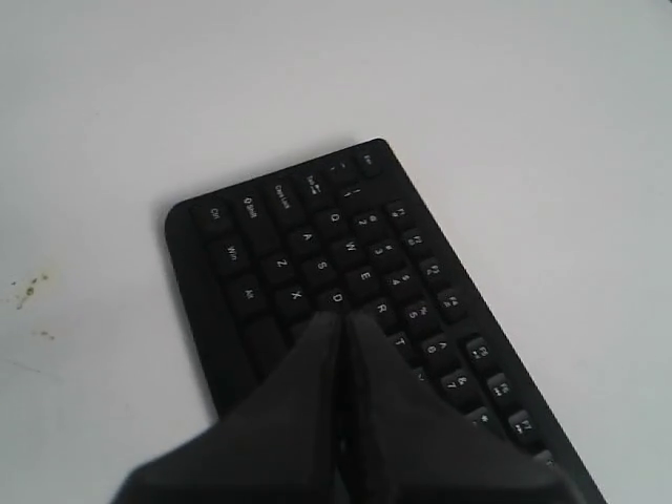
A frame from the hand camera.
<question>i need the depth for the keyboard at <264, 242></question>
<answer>The keyboard at <264, 242> has a depth from the camera of 274 mm.</answer>
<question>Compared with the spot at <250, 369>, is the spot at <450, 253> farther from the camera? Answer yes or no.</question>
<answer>yes</answer>
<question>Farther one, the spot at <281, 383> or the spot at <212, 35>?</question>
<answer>Measured from the camera, the farther of the spot at <281, 383> and the spot at <212, 35> is the spot at <212, 35>.</answer>
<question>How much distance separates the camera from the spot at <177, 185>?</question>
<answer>Seen from the camera, the spot at <177, 185> lies at a depth of 302 mm.</answer>
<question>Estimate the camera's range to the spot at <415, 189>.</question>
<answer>The distance from the camera to the spot at <415, 189> comes out to 305 mm.</answer>
